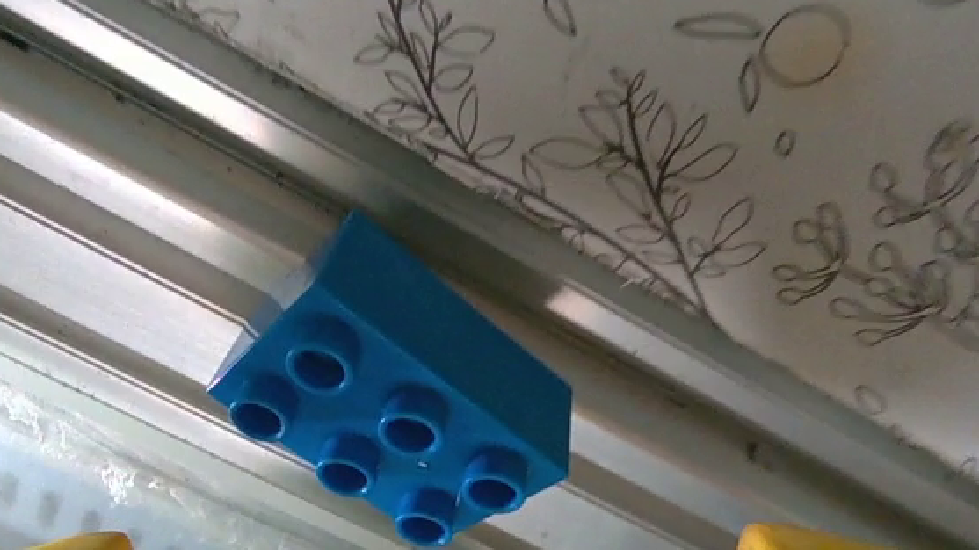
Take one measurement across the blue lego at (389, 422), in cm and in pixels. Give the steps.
Physical size ≈ 3.6 cm
Endpoints: (332, 491), (479, 314)
Size in pixels = √((479 - 332)² + (491 - 314)²) = 230 px
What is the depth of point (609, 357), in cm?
11.4
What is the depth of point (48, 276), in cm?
12.0
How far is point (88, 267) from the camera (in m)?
0.118
